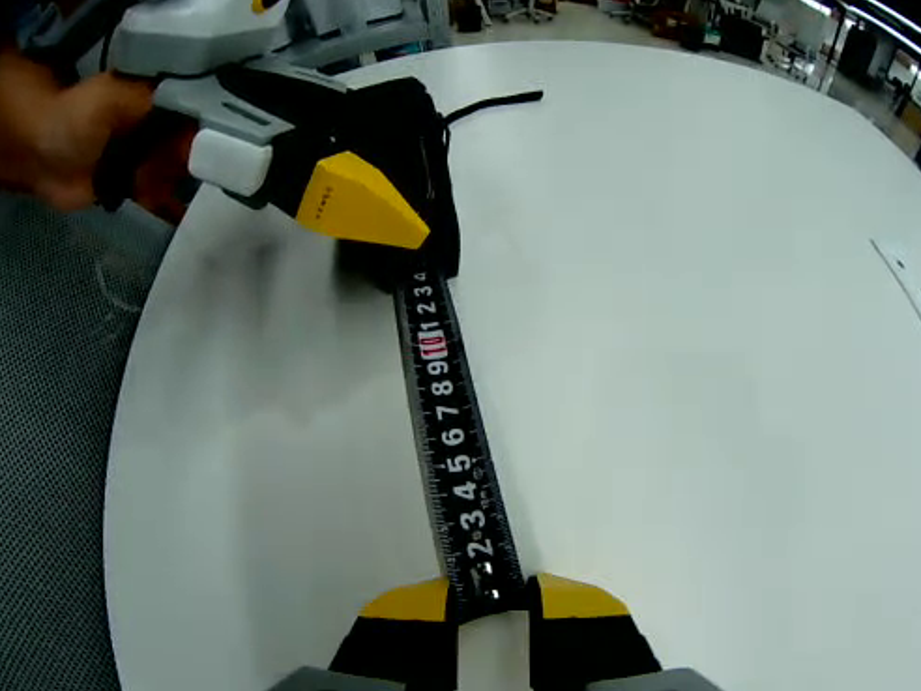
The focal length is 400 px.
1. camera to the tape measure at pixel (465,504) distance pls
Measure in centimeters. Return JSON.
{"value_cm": 12.0}
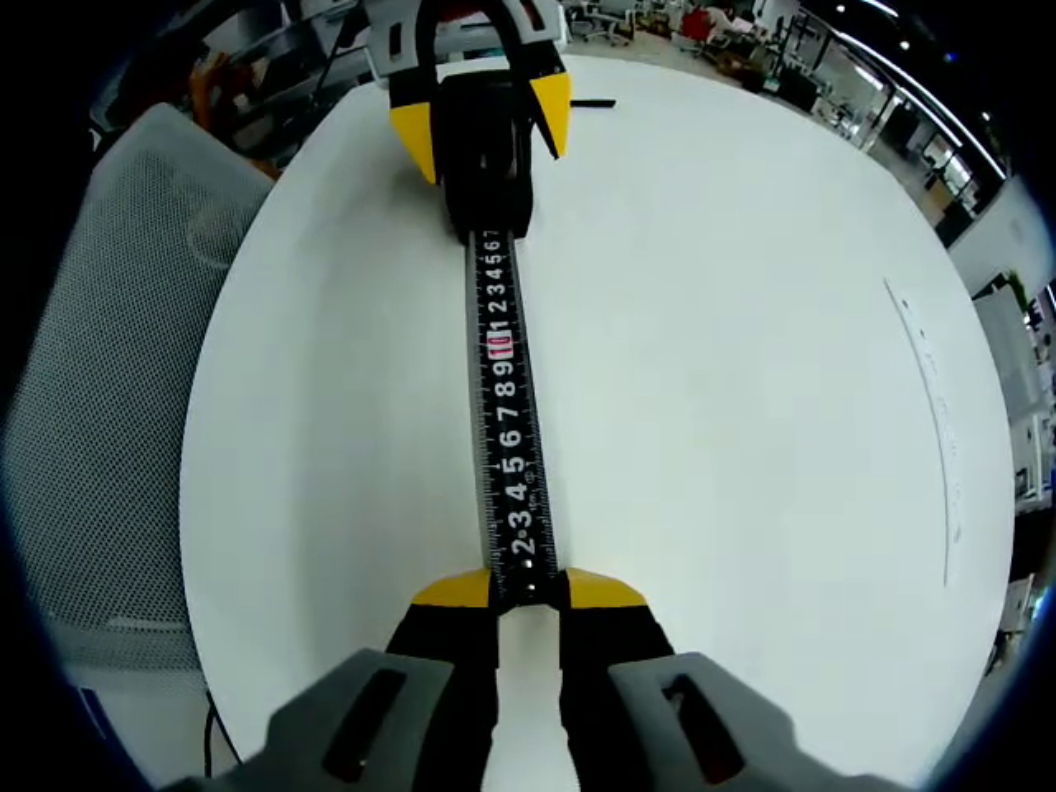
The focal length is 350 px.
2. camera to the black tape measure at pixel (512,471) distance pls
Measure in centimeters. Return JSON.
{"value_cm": 12.6}
